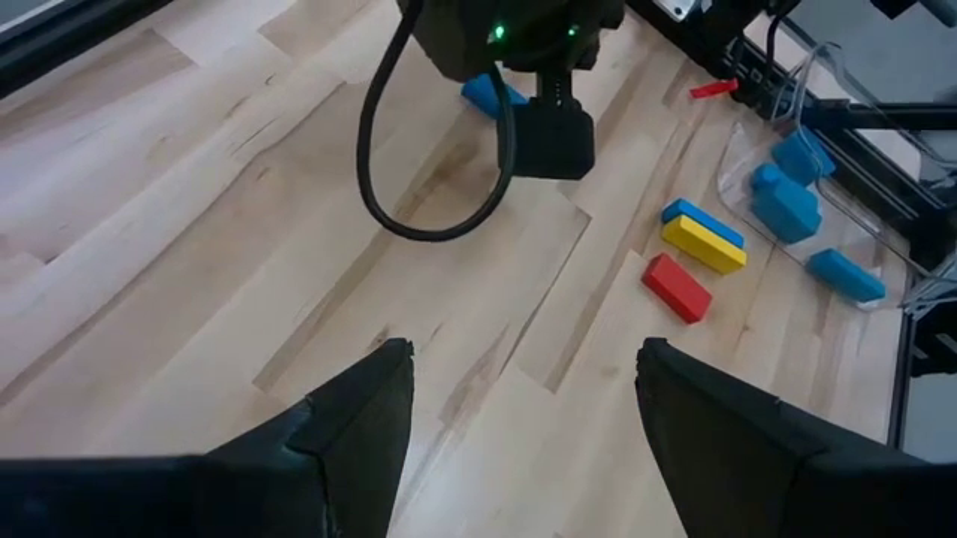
### Gust hitting the yellow block at (x=685, y=233) on its outward-facing side: would it move right or left in the photo?
left

### If the red block at (x=666, y=277) were knocked directly away from the blue block at (x=829, y=266), would it slide toward the left or right edge of the picture?
left

### With zero at the image's left edge, would a horizontal ruler reading at the blue block at (x=829, y=266) exceed one at the red block at (x=666, y=277)?
yes

